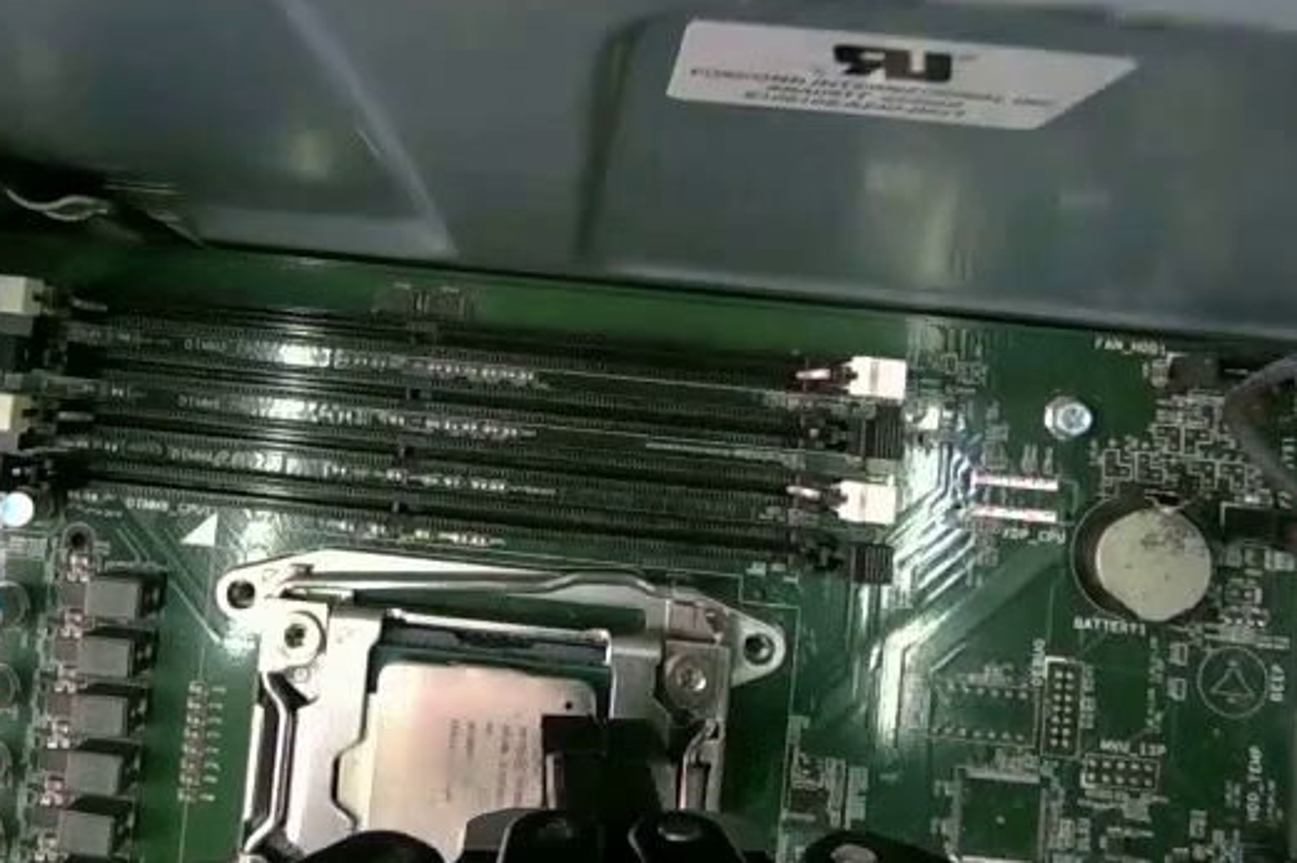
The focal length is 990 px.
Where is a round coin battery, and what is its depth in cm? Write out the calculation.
Location: (1141, 559)
Endpoints: (1093, 605), (1189, 517)
Size in the image = √((1189 - 1093)² + (605 - 517)²) = 130 px
Real size ≈ 2.2 cm
Distance = focal length · real size / size in the image = 990 · 2.2 / 130 = 16.8 cm
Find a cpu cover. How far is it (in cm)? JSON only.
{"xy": [452, 742], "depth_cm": 17.0}
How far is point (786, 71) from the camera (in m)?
0.073
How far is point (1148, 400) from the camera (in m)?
0.178
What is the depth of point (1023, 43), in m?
0.063
